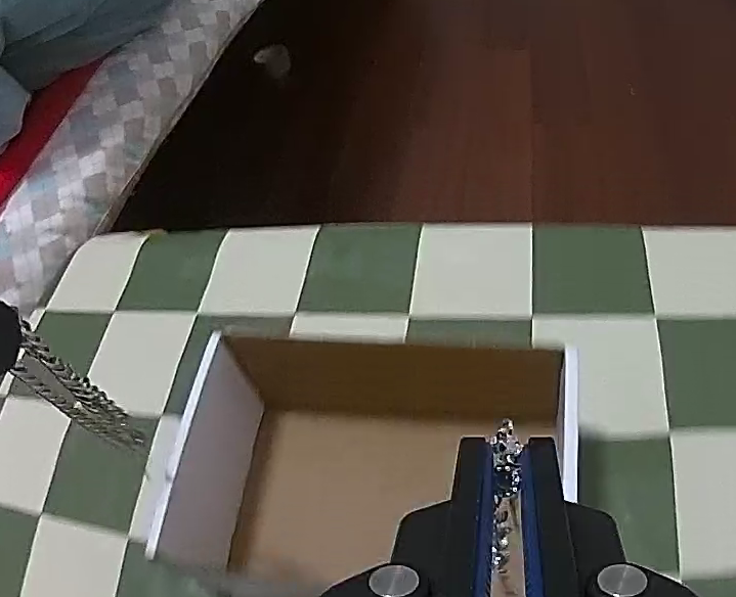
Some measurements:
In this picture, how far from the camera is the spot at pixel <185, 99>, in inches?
Approximately 29.4 inches.
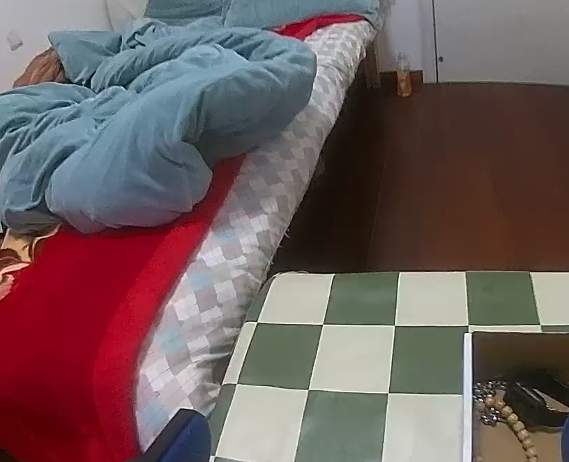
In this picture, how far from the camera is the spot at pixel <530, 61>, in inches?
Approximately 74.3 inches.
